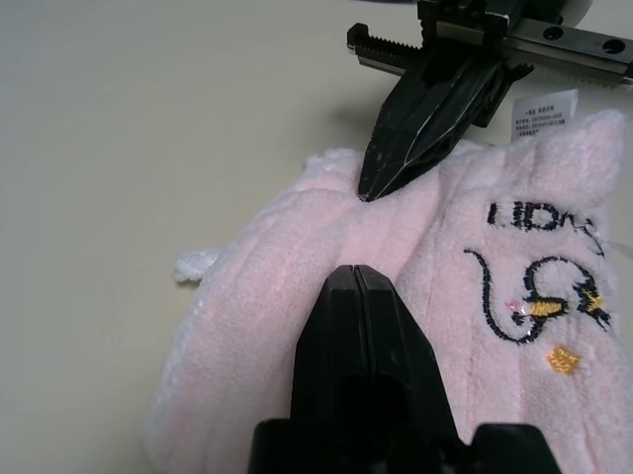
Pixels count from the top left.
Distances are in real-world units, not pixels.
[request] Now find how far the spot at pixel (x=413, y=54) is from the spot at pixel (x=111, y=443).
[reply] 20.5cm
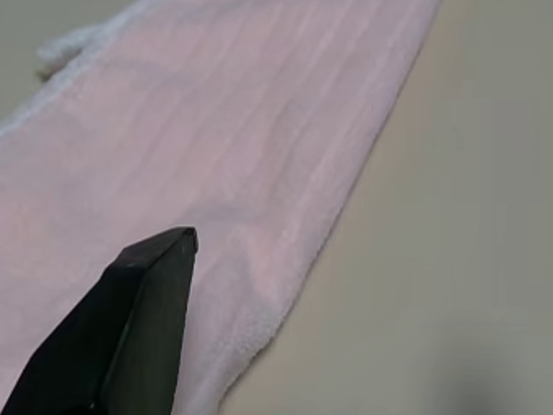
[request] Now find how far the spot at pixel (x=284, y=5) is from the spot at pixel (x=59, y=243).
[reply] 14.4cm
